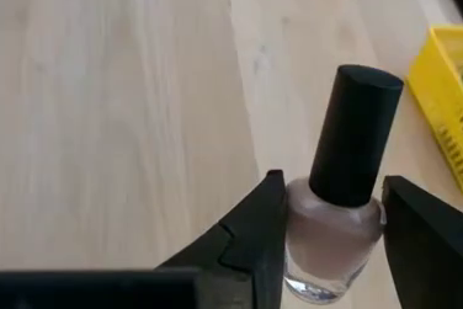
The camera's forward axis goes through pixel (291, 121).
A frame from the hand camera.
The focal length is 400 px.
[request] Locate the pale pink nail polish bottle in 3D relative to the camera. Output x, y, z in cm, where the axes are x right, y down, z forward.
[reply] (1.2, 1.6, 9.4)
